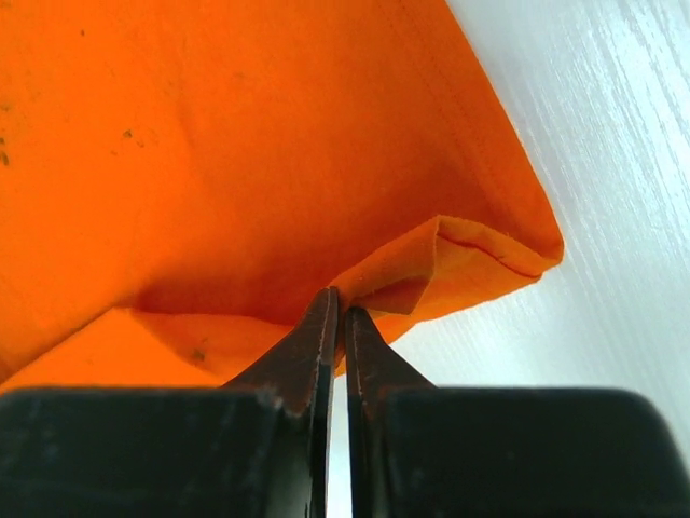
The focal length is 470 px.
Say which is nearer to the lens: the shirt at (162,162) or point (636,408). Point (636,408)
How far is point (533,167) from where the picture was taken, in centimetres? Approximately 17.2 cm
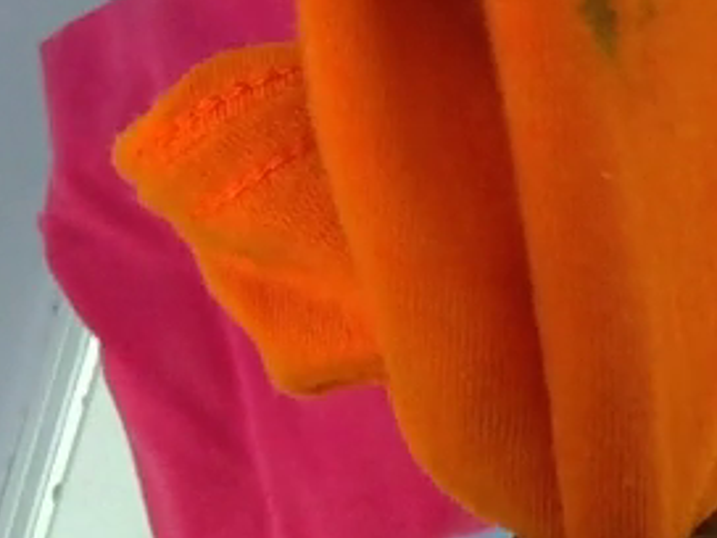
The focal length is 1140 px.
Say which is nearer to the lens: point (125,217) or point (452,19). Point (452,19)
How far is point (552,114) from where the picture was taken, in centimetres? Approximately 10.2 cm
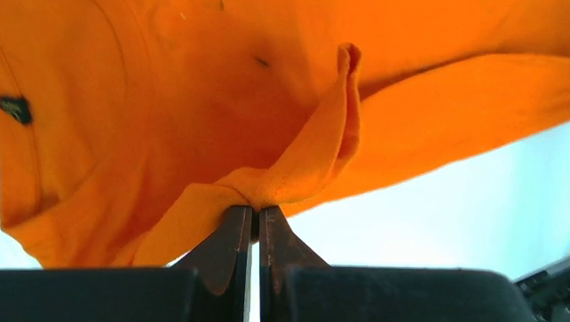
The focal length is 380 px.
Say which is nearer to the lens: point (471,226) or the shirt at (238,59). The shirt at (238,59)
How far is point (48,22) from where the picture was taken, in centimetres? Approximately 21.8 cm
